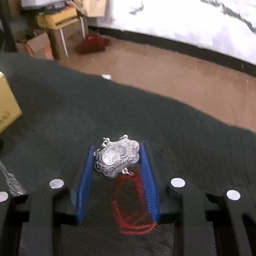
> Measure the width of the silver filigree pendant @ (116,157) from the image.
around 24 mm
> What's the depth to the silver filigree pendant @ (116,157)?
around 118 mm
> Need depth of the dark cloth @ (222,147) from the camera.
around 285 mm
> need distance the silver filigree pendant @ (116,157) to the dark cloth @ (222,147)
around 254 mm
